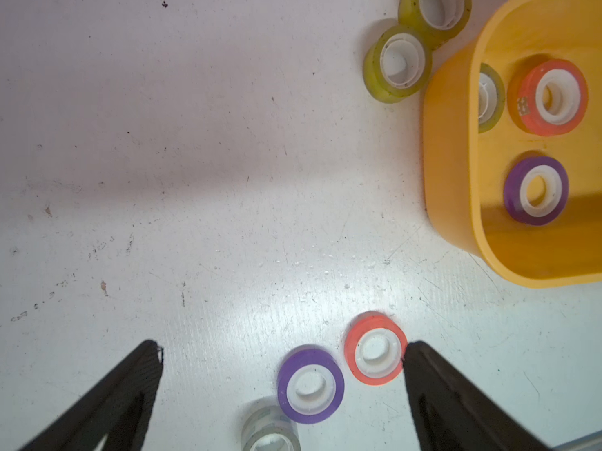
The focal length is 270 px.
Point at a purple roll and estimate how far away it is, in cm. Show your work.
Pixel: (545, 167)
Edge pixels: (536, 156), (536, 225)
Span in pixels = 225 - 156 = 69 px
Physical span ≈ 5.3 cm
Distance from the camera = focal length * physical span / span in pixels = 270 * 5.3 / 69 = 20.7 cm
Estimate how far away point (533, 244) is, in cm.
21.6
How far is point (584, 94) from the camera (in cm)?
21.5
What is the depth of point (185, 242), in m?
0.204
